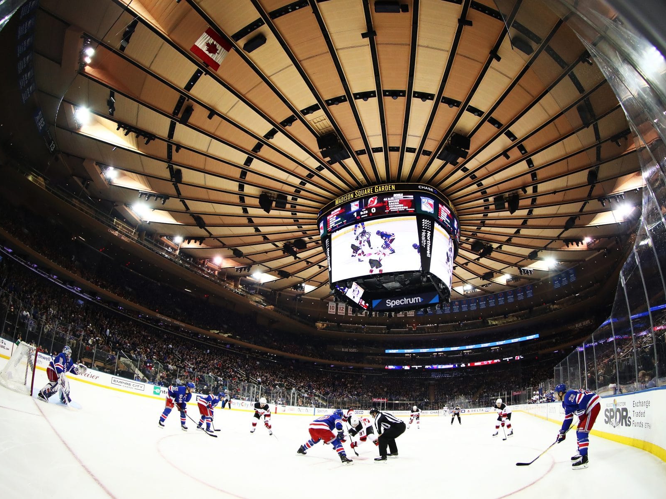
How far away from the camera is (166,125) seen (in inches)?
575

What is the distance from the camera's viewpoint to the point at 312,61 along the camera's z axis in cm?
1184

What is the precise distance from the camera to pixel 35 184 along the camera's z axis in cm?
2216

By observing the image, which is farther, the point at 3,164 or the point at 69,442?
the point at 3,164

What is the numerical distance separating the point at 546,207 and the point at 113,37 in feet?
57.3

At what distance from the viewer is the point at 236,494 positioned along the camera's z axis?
6.04 m

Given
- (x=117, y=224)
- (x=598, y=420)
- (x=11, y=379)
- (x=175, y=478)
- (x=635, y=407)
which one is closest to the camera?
(x=175, y=478)

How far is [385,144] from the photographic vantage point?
50.7ft

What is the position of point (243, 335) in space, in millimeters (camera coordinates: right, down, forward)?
(-8459, 8130, 40758)

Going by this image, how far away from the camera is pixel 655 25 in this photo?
2005 millimetres

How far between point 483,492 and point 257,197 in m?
14.9

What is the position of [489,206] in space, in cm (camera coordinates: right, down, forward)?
(712, -198, 1928)

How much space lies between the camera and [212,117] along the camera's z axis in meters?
14.0

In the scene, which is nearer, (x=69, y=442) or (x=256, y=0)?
(x=69, y=442)

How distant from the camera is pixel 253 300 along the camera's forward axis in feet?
126

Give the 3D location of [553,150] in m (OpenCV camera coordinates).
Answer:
(7.67, -3.46, 14.69)

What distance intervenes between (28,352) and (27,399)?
186cm

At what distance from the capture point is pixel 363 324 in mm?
48272

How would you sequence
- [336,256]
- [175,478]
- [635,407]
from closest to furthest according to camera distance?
[175,478], [635,407], [336,256]

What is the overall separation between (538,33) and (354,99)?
10221 mm

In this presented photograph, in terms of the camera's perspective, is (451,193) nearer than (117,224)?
Yes

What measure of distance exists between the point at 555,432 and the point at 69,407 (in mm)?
16453

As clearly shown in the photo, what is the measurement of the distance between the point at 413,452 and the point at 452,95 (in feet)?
33.8
